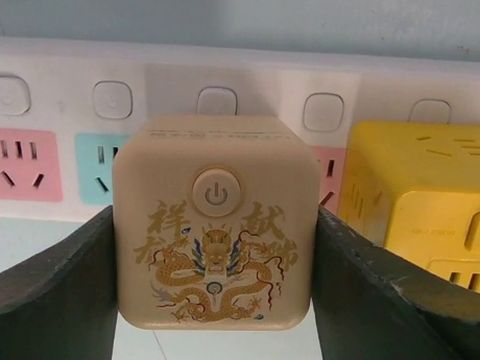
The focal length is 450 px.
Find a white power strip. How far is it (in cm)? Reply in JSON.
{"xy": [3, 86], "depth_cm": 17.7}
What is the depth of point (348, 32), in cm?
19.4
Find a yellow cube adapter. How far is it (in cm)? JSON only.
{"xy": [455, 199], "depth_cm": 12.6}
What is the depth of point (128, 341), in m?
0.27
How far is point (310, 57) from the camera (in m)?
0.18
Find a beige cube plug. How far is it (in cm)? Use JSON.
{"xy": [215, 174], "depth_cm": 11.5}
